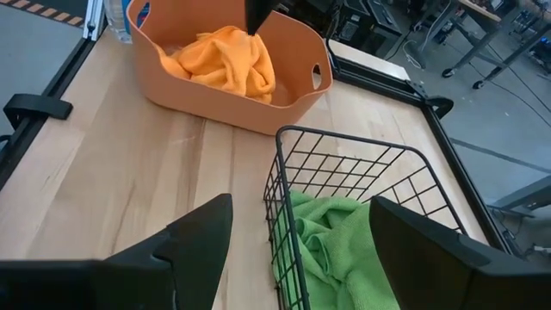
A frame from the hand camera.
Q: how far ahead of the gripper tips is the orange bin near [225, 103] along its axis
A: 290 mm
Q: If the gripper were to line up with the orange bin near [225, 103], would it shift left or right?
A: Left
